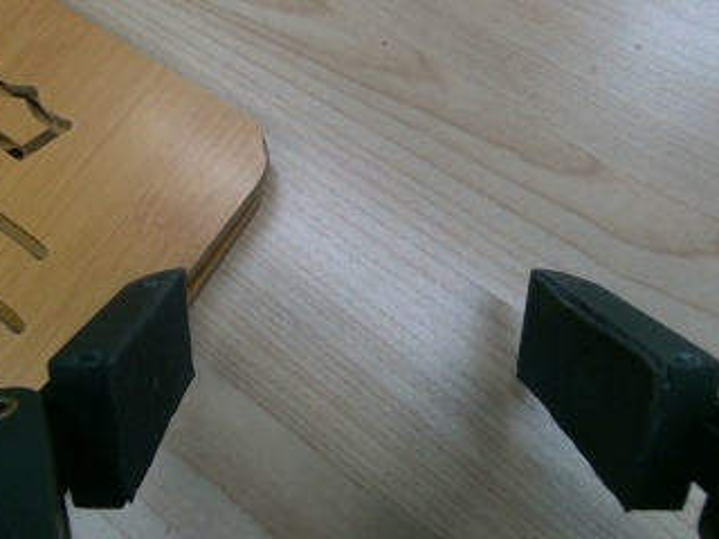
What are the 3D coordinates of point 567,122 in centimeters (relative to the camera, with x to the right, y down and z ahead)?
(5.2, -3.7, 12.8)

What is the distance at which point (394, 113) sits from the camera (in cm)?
12.7

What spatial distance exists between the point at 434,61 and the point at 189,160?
0.227 feet

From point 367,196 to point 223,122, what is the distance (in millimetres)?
40

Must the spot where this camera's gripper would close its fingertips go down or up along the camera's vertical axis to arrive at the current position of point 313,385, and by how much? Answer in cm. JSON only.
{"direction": "down", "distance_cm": 1.9}

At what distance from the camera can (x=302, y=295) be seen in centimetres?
11.4

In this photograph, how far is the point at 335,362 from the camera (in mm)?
110

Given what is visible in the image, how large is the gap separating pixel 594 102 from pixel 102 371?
0.422 feet

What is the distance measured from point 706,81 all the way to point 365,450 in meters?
0.126

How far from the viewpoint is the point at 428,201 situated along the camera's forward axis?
0.397ft

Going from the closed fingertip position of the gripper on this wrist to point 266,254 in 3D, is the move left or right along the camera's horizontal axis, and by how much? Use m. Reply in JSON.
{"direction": "left", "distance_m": 0.021}

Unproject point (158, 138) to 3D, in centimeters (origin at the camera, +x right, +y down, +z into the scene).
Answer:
(-4.9, -3.2, 11.5)

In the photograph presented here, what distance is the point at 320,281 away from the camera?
4.53 inches

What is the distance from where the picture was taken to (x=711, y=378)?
2.50 inches

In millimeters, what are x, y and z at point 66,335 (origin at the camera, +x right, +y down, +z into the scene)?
(-65, 15, 102)

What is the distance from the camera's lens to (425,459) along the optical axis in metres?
0.106

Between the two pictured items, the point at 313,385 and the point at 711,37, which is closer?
the point at 313,385

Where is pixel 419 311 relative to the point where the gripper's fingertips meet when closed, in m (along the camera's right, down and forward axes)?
(0.015, 0.003, 0.001)

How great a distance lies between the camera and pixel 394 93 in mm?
128

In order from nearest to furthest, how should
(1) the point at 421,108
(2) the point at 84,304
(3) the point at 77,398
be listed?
1. (3) the point at 77,398
2. (2) the point at 84,304
3. (1) the point at 421,108

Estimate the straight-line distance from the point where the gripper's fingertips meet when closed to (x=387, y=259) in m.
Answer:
0.013

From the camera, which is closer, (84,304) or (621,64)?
(84,304)

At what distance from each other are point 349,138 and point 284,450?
0.077m

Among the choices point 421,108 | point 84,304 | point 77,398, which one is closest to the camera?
point 77,398

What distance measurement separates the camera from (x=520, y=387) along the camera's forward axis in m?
0.111

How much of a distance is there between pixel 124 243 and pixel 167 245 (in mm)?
10
